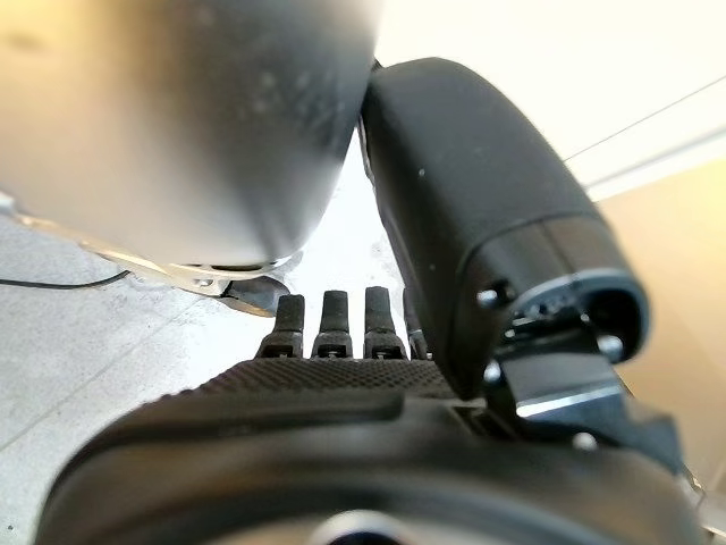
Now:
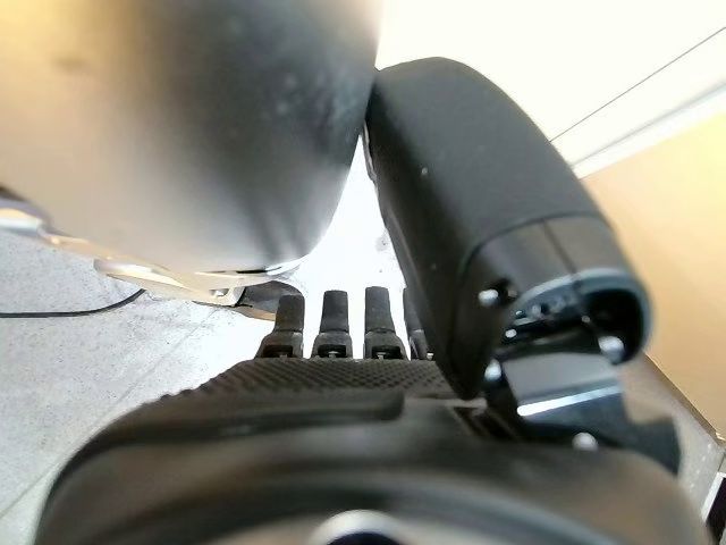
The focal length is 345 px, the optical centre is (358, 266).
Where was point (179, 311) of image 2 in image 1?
[164, 296]
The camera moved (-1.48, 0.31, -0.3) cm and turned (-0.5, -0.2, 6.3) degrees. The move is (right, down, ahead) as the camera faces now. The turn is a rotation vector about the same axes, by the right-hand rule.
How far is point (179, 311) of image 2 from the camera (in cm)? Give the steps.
Match in image 1: (164, 296)
Lens distortion: small
With the camera's turn undone = (164, 296) rotated by (0.5, 0.2, -6.3) degrees = (170, 314)
Shift in x = 170 - 179 = -9 px, too small to triangulate
Depth ≈ 62.6 cm
